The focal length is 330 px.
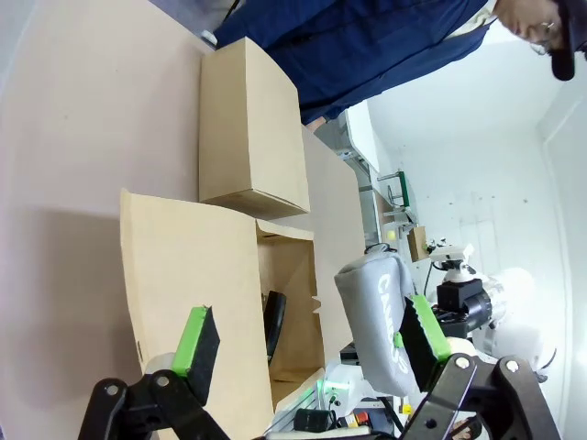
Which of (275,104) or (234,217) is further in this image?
(275,104)

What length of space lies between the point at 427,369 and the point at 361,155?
1.536 m

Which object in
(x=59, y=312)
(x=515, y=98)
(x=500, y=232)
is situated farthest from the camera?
(x=500, y=232)

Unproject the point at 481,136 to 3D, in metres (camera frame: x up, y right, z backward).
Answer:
(0.995, 2.111, -3.230)

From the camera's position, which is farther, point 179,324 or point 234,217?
point 234,217

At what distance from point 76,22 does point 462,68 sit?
2845 mm

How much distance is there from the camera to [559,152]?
2.709 metres

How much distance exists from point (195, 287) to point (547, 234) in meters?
3.816

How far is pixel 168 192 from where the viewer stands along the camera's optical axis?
0.378 m

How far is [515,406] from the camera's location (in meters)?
0.068

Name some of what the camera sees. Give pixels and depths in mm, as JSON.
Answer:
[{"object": "case", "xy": [374, 317], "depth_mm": 395}, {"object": "closed box", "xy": [247, 138], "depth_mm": 404}, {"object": "stapler", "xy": [272, 321], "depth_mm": 486}]

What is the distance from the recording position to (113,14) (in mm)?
304

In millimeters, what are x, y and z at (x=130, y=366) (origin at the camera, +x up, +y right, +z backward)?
(-142, -163, -286)

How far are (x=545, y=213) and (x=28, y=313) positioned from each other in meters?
3.980

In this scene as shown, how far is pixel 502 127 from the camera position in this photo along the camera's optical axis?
3.012 meters

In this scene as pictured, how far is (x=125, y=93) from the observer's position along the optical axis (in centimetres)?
32.5

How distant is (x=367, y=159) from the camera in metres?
1.624

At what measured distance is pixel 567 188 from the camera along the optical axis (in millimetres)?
2633
